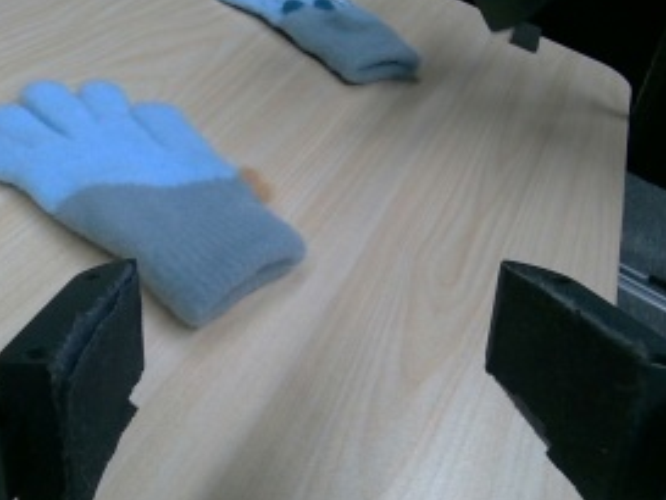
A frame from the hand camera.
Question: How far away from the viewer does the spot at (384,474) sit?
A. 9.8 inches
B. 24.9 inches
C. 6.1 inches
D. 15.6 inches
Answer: C. 6.1 inches

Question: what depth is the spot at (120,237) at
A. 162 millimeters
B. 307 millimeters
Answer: A. 162 millimeters

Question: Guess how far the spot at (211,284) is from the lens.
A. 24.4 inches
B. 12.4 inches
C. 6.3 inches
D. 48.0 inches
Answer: C. 6.3 inches

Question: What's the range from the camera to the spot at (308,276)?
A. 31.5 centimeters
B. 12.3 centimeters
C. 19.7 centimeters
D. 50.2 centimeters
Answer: C. 19.7 centimeters

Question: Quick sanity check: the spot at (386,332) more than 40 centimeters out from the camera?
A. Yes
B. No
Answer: B. No

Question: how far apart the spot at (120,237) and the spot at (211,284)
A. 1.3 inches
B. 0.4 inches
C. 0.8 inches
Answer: A. 1.3 inches

